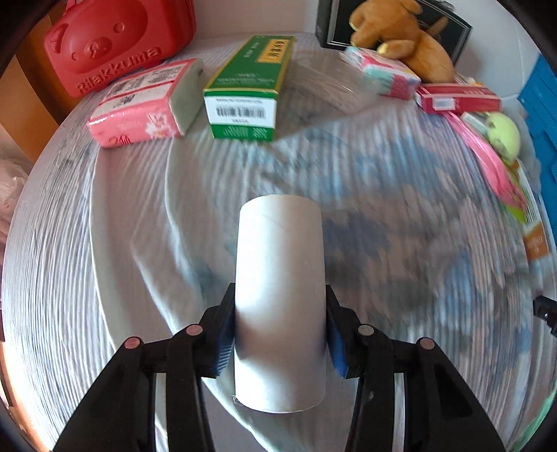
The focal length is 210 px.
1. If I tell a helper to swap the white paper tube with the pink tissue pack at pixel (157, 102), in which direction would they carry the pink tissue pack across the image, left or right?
right
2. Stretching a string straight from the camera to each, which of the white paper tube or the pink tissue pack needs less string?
the white paper tube
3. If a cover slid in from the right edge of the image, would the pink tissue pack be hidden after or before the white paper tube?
after
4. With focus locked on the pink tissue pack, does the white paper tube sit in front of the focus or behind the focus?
in front of the focus
